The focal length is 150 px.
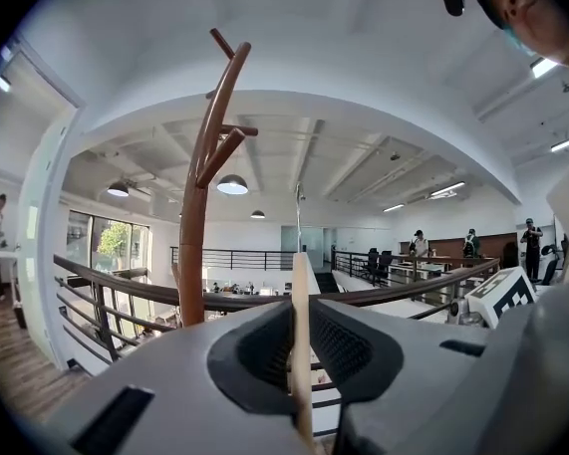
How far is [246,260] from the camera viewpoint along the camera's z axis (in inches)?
229.46

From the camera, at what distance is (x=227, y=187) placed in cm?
237.3

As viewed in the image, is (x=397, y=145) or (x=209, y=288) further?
(x=209, y=288)

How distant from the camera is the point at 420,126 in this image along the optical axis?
77.6cm

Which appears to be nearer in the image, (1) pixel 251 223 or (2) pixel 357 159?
(2) pixel 357 159

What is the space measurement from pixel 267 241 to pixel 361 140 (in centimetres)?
463.4

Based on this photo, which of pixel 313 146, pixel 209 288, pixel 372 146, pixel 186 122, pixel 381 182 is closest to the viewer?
pixel 186 122

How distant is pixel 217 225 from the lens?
19.078 ft

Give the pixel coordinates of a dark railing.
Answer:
[107, 278]

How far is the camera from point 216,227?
5.810 metres

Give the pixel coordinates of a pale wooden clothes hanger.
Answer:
[300,285]

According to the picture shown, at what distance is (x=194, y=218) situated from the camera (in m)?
0.185

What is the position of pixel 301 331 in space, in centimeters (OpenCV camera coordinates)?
(1.1, 7.6, 9.6)

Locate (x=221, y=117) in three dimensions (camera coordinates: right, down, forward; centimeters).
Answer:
(-11.1, -18.7, 21.7)

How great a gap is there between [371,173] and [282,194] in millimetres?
3325

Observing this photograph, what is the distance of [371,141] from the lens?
2.763 m

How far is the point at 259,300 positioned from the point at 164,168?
16.374 feet

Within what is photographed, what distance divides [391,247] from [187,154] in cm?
803.3

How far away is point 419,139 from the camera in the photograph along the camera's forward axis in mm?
913
